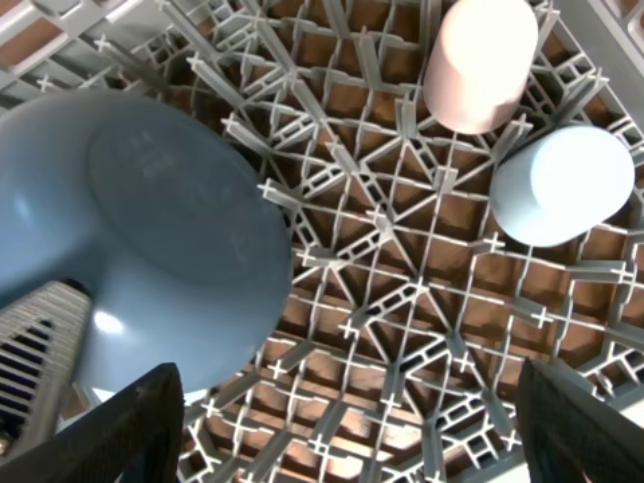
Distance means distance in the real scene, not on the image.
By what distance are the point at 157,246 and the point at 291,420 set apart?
0.208 m

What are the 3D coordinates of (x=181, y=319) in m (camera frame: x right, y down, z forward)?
(-0.072, 0.040, 0.230)

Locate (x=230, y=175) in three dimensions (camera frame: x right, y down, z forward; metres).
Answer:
(-0.059, -0.044, 0.290)

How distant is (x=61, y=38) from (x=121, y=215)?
24.2cm

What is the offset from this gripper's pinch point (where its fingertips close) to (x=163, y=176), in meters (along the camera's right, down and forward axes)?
(-0.096, -0.071, 0.156)

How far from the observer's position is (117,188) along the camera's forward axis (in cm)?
22.7

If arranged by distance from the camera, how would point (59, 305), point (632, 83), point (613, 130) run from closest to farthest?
point (59, 305), point (632, 83), point (613, 130)

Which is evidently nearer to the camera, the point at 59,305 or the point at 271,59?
the point at 59,305

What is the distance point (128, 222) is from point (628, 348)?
13.39 inches

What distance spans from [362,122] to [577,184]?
0.172 m

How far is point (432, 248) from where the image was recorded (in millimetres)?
345

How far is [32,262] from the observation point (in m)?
0.202

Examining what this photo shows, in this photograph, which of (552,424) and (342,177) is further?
(342,177)

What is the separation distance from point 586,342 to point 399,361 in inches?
5.66

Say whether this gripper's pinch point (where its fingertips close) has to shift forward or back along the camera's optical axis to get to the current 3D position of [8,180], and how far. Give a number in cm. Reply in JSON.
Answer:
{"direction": "forward", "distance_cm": 10.9}

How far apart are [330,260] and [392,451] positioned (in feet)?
0.527

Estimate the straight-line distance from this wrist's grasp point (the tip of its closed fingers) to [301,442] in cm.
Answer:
29.0

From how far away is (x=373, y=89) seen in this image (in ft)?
1.165

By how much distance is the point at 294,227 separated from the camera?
0.365 m

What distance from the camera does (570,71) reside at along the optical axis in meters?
0.322

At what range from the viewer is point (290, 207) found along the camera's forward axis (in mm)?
360

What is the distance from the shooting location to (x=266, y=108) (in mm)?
374

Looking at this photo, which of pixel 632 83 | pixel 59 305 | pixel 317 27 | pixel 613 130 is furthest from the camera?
pixel 317 27

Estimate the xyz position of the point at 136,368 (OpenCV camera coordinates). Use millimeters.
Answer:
(-91, 63, 222)

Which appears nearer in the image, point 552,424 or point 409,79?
point 552,424

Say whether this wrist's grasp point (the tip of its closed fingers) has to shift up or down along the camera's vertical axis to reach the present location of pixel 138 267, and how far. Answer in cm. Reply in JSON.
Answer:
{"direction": "up", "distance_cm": 2.2}

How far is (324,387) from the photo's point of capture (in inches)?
14.19
